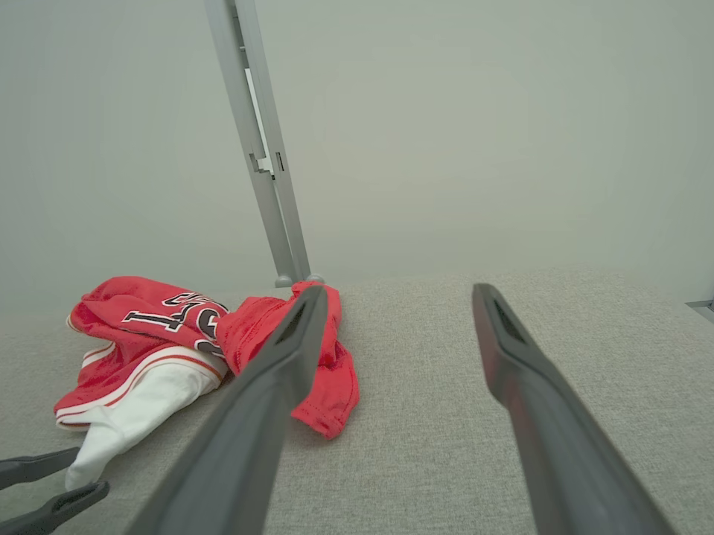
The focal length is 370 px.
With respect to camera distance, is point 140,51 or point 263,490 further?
point 140,51

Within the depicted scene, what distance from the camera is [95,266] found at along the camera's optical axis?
85.7 cm

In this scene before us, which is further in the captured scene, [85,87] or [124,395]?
[85,87]

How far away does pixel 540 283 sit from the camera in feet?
1.42

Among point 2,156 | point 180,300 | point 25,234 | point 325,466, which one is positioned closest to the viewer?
point 325,466

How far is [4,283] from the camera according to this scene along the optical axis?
0.89 metres

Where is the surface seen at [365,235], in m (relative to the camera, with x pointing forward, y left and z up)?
(0.775, -0.020, 0.067)

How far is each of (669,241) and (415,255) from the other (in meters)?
0.56

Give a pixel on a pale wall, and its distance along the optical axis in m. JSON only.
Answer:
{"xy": [505, 111], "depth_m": 0.650}

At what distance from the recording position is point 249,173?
2.437 ft

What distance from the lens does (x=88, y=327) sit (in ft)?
1.10

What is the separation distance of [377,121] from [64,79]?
58.1 centimetres

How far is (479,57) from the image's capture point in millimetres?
617

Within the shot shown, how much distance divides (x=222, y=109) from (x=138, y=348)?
20.66 inches

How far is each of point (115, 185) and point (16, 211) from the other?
0.24m

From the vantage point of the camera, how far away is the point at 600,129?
0.65 m

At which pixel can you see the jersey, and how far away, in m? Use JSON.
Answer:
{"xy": [134, 335], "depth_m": 0.324}

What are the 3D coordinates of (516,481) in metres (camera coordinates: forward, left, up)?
(0.220, -0.099, -0.133)

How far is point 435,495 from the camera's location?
0.22m
